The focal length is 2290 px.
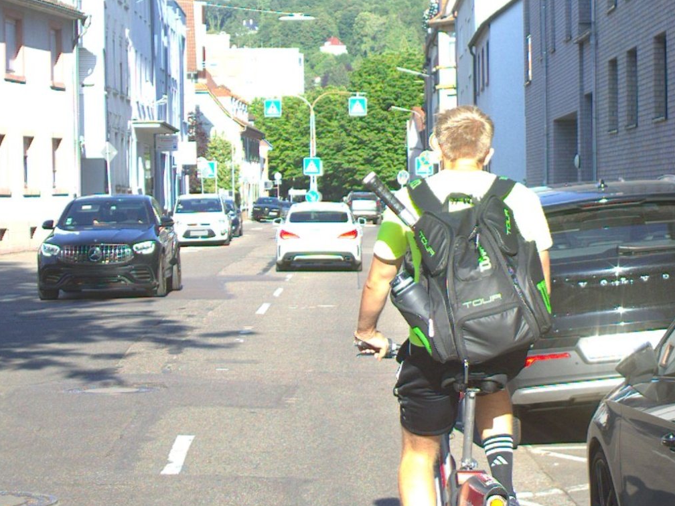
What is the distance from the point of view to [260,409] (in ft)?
55.8

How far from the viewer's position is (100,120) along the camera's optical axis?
68086 mm

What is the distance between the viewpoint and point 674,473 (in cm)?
658

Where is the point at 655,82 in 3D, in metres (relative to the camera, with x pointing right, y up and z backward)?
(5.28, 2.81, -38.11)

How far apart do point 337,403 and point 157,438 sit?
3041 mm

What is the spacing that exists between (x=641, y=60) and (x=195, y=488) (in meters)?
27.6

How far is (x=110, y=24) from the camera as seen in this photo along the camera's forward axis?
68.0 meters

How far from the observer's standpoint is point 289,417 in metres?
16.5

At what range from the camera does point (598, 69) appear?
4569cm

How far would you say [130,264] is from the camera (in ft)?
115

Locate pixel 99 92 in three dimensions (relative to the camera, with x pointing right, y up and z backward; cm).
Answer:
(-706, 475, -6795)

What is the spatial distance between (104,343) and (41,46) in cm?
3797

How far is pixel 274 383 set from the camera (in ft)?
62.1

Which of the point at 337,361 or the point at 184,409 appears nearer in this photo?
the point at 184,409

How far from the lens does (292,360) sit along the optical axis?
71.5ft

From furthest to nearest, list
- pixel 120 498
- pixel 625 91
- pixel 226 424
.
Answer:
pixel 625 91 → pixel 226 424 → pixel 120 498

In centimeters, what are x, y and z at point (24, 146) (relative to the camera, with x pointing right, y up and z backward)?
(-816, 276, -5962)

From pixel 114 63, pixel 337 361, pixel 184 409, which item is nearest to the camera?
pixel 184 409

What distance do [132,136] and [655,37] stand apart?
4088 cm

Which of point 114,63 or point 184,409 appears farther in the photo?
point 114,63

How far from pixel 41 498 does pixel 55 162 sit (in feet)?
167

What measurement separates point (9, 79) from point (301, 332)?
33639mm
